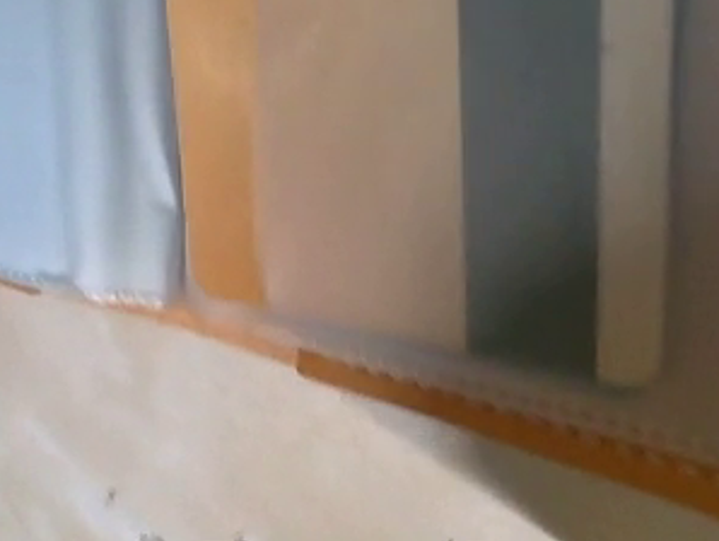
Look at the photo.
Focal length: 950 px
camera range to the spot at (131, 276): 0.117 m
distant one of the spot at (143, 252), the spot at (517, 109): the spot at (143, 252)
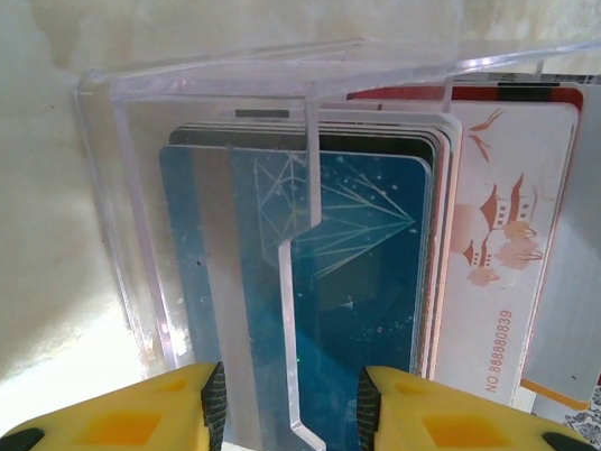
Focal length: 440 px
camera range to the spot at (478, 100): 0.097 m
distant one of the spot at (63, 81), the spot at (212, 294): the spot at (212, 294)
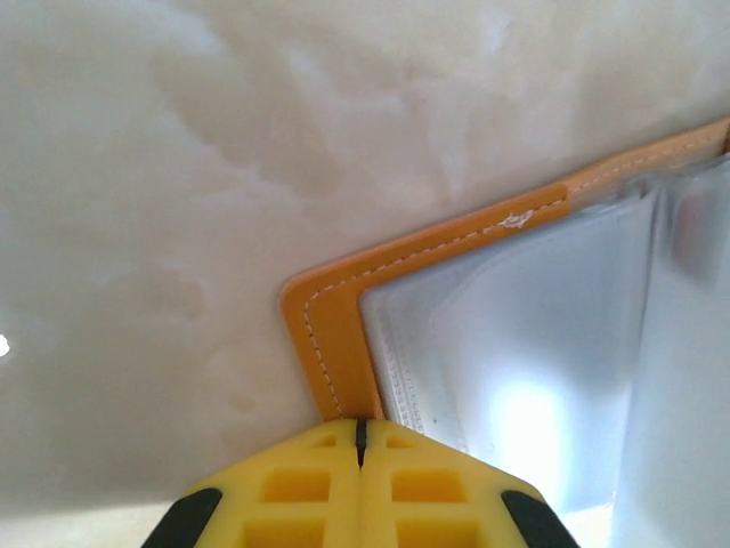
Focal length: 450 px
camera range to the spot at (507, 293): 0.092 m
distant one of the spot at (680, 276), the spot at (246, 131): the spot at (680, 276)
